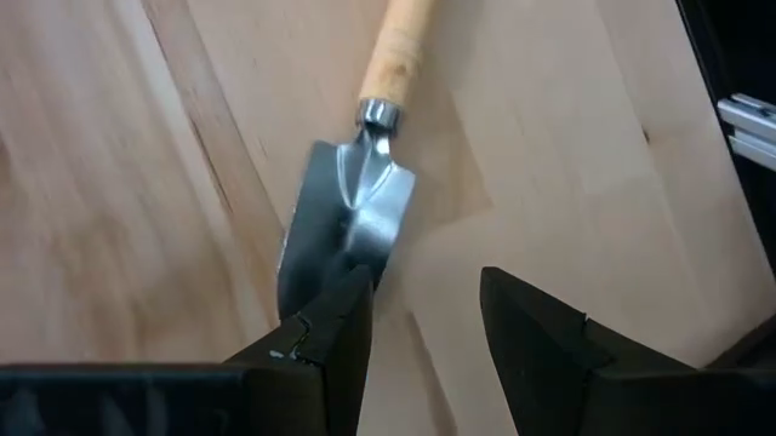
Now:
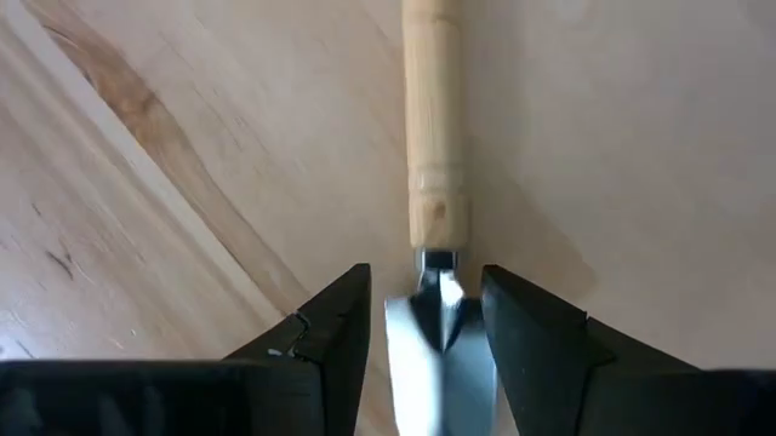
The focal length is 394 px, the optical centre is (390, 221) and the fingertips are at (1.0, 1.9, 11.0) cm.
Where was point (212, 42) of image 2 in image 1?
out of view
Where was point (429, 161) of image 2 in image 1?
[404, 28]
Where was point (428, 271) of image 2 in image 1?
[365, 131]
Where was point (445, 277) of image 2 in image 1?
[378, 144]
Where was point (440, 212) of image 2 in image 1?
[401, 71]
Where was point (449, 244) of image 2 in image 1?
[399, 101]
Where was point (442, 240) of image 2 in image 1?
[394, 95]
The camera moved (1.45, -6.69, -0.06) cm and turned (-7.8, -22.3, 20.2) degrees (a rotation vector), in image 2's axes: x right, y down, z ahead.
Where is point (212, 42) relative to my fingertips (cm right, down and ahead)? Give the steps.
In image 1: out of view, so can't triangulate
Depth by eye ≈ 13.8 cm
Right of the camera = (x - centre x) * depth / focal length = (212 - 390) * 13.8 / 394 = -6.2 cm
Down from the camera = (y - centre y) * depth / focal length = (42 - 221) * 13.8 / 394 = -6.3 cm
Offset = (right, down, depth) - fingertips = (-6.2, -6.3, 13.8) - (1.0, 1.9, 11.0) = (-7.2, -8.2, 2.8) cm
Between the fingers? no
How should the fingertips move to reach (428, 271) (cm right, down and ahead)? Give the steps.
In image 1: (365, 131)
Lens distortion: small
Corrected for the turn = (365, 131) rotated by (7.8, 22.3, -20.2) degrees = (479, 56)
Parallax in y = 56 - 271 = -215 px
Pixels from centre = 56 - 221 = -165 px
Depth = (focal length * move down - pixels from centre * move ahead) / parallax = (394 * (-6.69) - (-165) * (-0.06)) / (-215) = (-2635.86 - 9.9) / (-215) = -2645.76 / (-215) = 12.3 cm
Right of the camera = (x - centre x) * depth / focal length = (428 - 390) * 12.3 / 394 = 1.2 cm
Down from the camera = (y - centre y) * depth / focal length = (271 - 221) * 12.3 / 394 = 1.6 cm
Offset = (right, down, depth) - fingertips = (1.2, 1.6, 12.3) - (1.0, 1.9, 11.0) = (0.2, -0.3, 1.3) cm
Between the fingers? maybe
